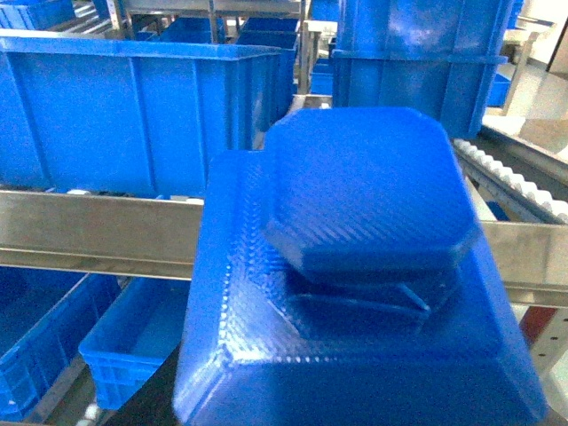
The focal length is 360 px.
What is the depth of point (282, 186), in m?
0.06
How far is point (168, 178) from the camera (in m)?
0.42
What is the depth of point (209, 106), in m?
0.38
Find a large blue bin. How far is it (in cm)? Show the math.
Location: (462, 27)
Edges: (338, 27), (505, 27)
Span in the image = 505 - 338 = 167 px
Physical span: about 31.4 cm
Depth = focal length * physical span / span in the image = 360 * 31.4 / 167 = 67.7 cm
